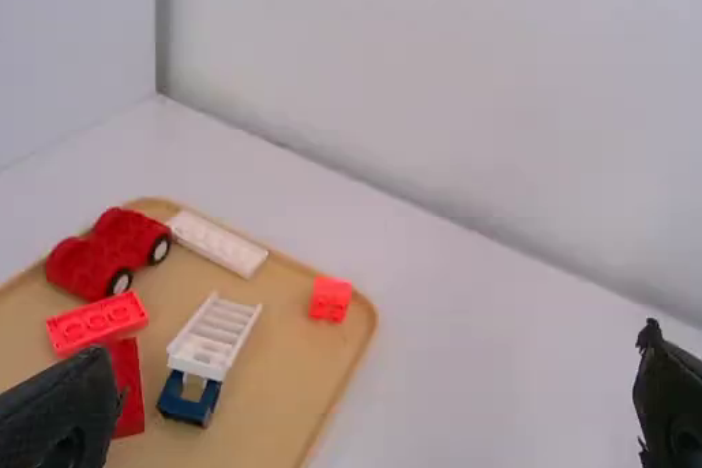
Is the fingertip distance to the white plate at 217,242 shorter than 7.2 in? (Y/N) N.
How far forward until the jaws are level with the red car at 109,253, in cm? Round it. 29 cm.
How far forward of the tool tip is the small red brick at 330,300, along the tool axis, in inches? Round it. 11 in.
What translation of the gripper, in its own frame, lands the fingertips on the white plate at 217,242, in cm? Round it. Left 14 cm, down 20 cm, forward 34 cm.
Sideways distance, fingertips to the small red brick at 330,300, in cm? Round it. Left 4 cm.
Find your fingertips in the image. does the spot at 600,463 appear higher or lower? Lower.
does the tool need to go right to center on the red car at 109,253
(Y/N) N.
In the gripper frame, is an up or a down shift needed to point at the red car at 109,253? Down.
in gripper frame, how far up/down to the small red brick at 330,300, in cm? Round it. Down 21 cm.
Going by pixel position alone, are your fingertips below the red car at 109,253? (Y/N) Y.
